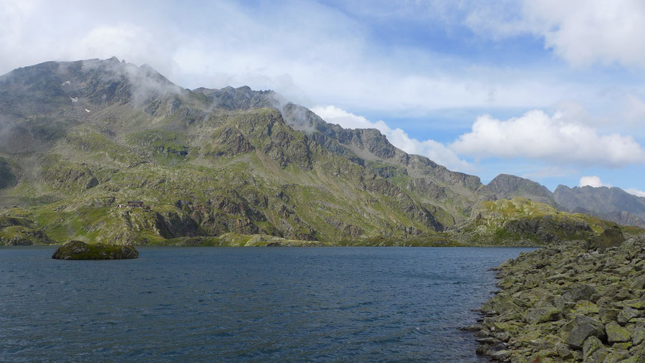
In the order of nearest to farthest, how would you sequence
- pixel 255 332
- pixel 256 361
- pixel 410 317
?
pixel 256 361, pixel 255 332, pixel 410 317

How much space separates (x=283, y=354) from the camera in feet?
114

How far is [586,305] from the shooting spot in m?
38.3

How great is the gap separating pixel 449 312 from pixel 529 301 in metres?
10.9

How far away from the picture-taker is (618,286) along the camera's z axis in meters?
44.3

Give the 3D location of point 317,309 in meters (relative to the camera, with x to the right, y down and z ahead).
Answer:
(-0.70, 19.32, 55.06)

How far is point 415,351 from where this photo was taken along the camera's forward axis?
3634 centimetres

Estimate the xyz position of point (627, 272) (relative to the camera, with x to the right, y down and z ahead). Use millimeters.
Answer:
(43515, 12937, 52031)

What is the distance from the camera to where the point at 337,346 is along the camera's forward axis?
37406 millimetres

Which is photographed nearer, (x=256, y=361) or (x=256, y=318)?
(x=256, y=361)

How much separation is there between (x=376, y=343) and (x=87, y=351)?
1113 inches

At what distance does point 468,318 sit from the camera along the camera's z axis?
1976 inches

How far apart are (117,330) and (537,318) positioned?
4681 centimetres

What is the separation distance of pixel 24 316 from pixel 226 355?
3423 cm

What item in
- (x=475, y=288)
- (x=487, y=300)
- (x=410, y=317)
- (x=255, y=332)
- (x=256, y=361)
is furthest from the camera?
(x=475, y=288)

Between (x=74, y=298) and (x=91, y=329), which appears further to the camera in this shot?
(x=74, y=298)

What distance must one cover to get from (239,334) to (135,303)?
27.1 meters

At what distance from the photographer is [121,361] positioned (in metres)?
32.1

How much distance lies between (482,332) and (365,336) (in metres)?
13.2

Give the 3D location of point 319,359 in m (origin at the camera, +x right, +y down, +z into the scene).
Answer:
(-0.23, 16.21, 33.19)

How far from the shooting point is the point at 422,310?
181 feet

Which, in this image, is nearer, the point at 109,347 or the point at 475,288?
the point at 109,347

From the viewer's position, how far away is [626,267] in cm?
5350
